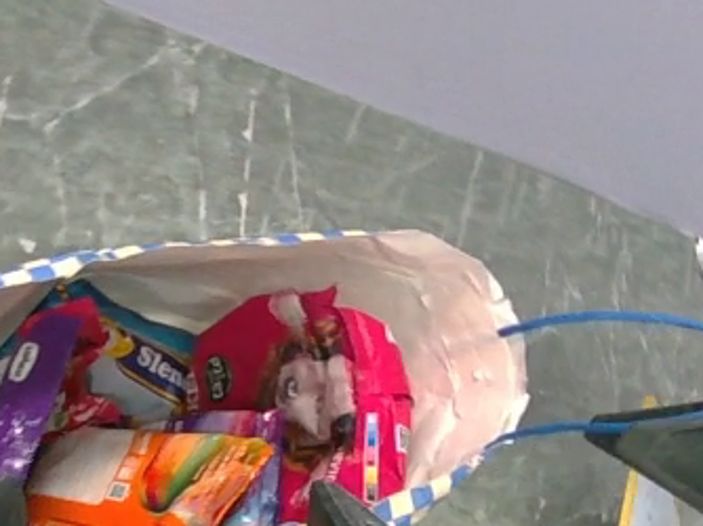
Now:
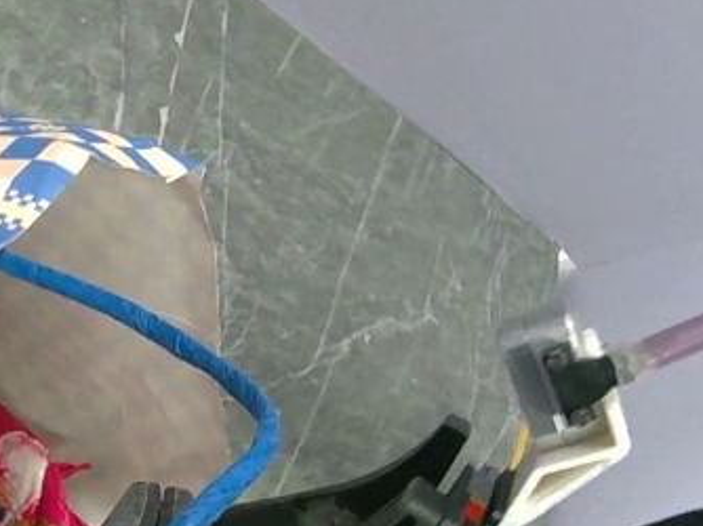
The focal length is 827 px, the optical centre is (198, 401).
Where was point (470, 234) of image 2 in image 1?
[581, 243]
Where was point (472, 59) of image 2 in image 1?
[530, 83]
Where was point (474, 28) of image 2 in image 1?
[521, 55]
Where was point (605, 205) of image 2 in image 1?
out of view
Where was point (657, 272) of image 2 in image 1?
out of view
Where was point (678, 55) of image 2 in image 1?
out of view
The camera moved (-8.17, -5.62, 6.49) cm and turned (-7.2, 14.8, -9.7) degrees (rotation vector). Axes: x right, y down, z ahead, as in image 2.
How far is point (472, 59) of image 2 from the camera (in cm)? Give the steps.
Same point in image 1: (530, 83)
Lens distortion: small
Without the rotation = (530, 83) rotated by (7.2, -14.8, 9.7) degrees = (367, 30)
Parallax in x = 367 - 472 = -105 px
Pixels from centre = 367 - 198 = 169 px
Depth = (focal length * move right - pixels from centre * move ahead) / parallax = (827 * (-8.17) - 169 * 6.49) / (-105) = (-6756.59 - 1096.81) / (-105) = -7853.4 / (-105) = 74.8 cm
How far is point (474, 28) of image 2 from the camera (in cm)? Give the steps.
Same point in image 1: (521, 55)
Lens distortion: small
Without the rotation = (521, 55) rotated by (7.2, -14.8, 9.7) degrees = (365, -1)
Parallax in x = 365 - 474 = -109 px
Pixels from centre = 365 - 198 = 167 px
Depth = (focal length * move right - pixels from centre * move ahead) / parallax = (827 * (-8.17) - 167 * 6.49) / (-109) = (-6756.59 - 1083.83) / (-109) = -7840.42 / (-109) = 71.9 cm
